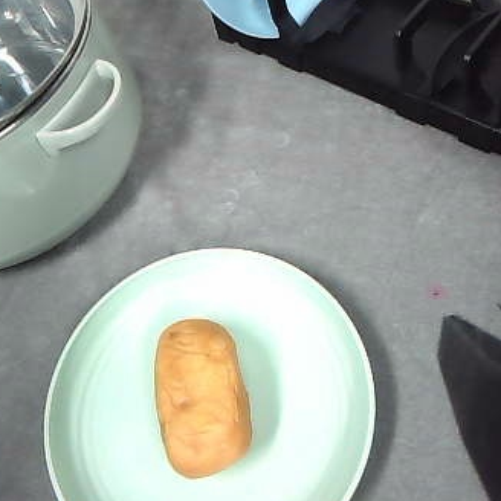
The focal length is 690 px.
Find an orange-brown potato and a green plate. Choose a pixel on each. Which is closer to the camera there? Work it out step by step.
Orange-brown potato: pixel (200, 394), depth ≈ 38.3 cm
Green plate: pixel (306, 371), depth ≈ 42.3 cm
Comparison: 38.3 < 42.3
Answer: orange-brown potato
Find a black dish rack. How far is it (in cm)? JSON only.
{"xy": [475, 71], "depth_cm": 46.7}
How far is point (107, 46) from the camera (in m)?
0.503
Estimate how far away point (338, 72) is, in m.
0.554
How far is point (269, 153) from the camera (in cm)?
54.3
